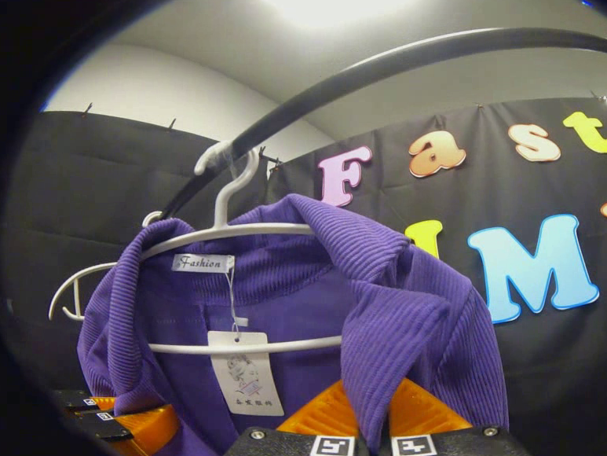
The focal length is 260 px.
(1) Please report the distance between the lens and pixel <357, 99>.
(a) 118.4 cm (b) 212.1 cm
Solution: b
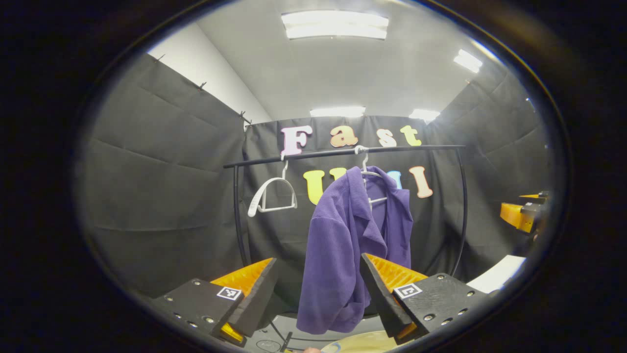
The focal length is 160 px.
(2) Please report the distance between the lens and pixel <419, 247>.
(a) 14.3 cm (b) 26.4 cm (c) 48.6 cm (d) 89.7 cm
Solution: d
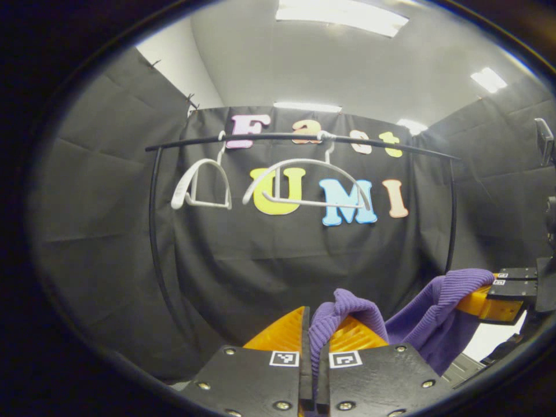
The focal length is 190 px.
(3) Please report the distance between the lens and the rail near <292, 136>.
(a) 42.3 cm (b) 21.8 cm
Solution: a
